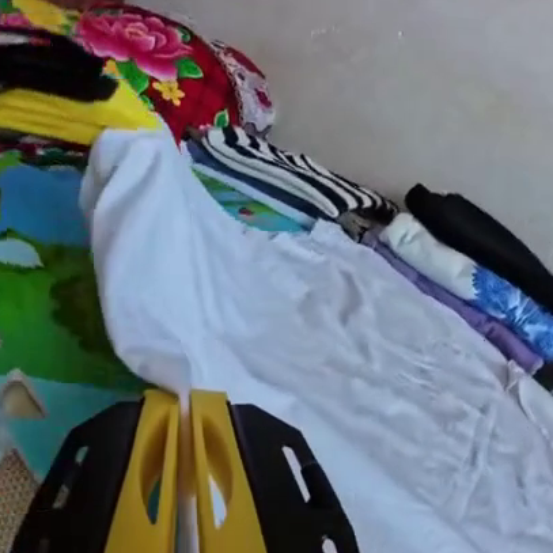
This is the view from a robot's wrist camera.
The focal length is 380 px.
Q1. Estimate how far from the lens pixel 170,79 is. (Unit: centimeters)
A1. roughly 86.3 cm

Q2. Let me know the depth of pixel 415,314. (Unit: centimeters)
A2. roughly 55.6 cm

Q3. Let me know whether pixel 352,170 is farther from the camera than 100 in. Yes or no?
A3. no

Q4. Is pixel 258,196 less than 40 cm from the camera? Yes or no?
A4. no

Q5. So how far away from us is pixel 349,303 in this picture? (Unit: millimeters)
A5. roughly 494 mm

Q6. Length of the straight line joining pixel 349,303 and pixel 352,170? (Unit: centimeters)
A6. roughly 74.2 cm

